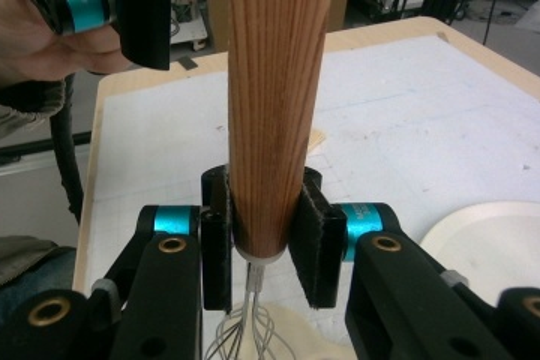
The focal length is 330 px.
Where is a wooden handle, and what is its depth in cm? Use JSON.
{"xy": [276, 26], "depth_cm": 6.5}
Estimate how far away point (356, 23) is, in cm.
196.7
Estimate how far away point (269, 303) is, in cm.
23.6
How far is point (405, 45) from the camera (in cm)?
48.1
